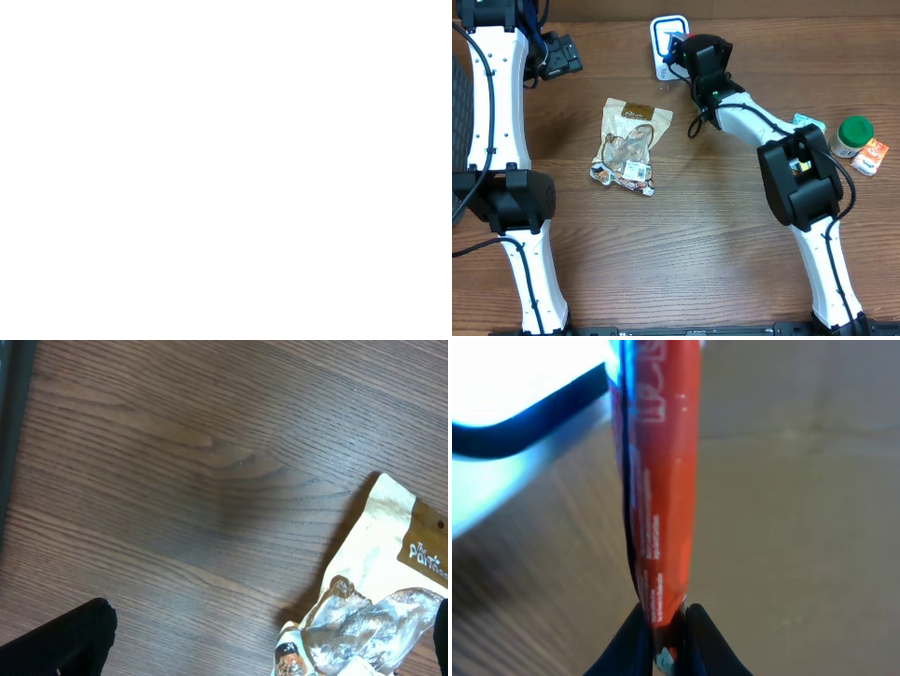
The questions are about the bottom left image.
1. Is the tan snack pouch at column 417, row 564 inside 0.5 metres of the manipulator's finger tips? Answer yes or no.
Yes.
